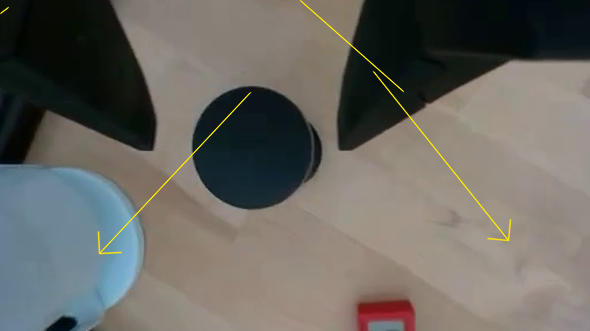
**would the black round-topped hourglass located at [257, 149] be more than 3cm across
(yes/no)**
yes

